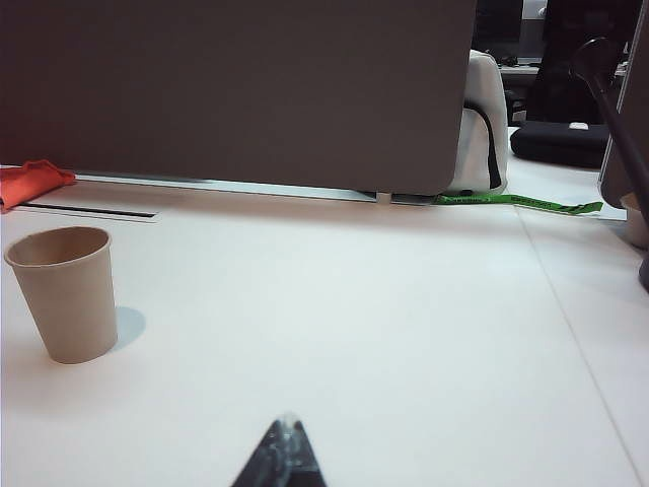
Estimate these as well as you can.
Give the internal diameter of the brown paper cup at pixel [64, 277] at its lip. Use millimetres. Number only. 69
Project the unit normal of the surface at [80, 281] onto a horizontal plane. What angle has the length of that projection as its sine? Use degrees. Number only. 81
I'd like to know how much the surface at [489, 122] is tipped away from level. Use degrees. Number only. 81
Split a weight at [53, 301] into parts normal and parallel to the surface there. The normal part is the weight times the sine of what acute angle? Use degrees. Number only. 9
